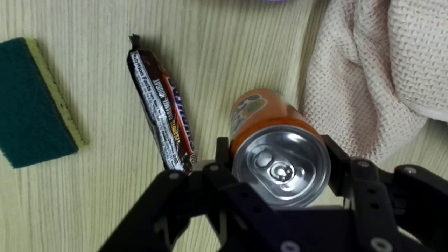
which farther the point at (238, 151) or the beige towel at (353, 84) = beige towel at (353, 84)
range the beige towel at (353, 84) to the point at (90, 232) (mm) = 318
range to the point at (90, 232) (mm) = 291
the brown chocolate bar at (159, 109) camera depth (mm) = 224
